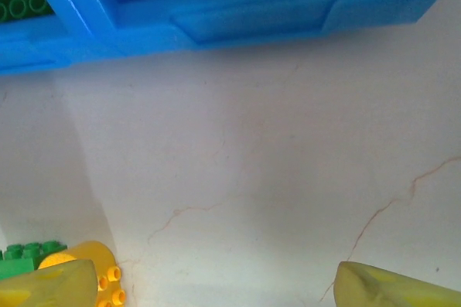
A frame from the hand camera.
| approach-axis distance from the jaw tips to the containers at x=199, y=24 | 8.9 centimetres. |
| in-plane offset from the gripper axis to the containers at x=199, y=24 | 0.8 centimetres to the left / 6.8 centimetres up. |
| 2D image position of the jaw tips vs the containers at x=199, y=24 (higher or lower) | Lower. |
